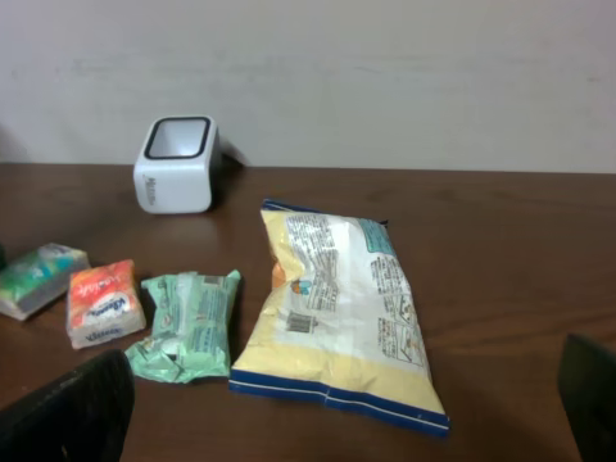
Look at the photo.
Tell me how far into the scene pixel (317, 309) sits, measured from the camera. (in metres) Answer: 0.284
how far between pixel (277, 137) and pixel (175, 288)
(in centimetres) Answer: 32.4
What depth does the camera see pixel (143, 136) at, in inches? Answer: 25.2
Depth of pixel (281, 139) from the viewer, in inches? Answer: 23.9
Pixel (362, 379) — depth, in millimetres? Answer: 241
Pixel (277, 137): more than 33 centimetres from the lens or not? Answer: yep
